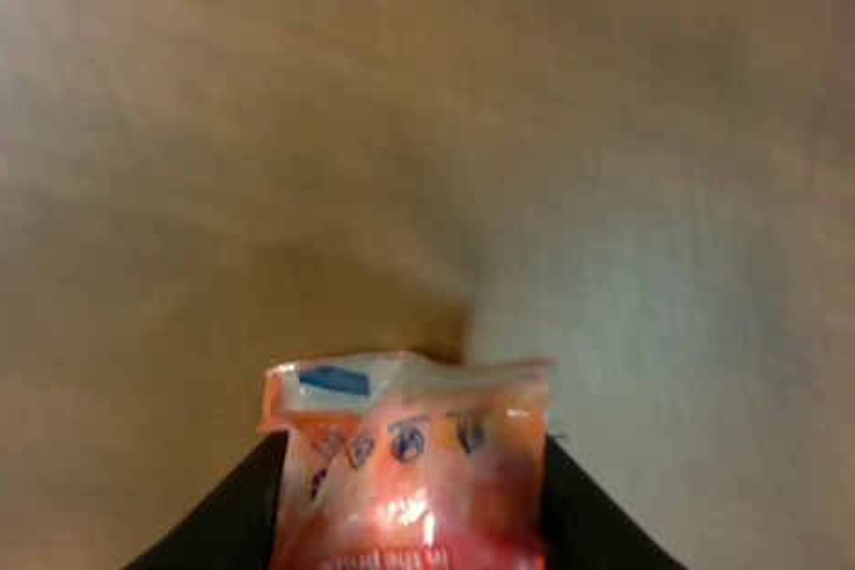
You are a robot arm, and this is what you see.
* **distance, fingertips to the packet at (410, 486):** 0.7 in
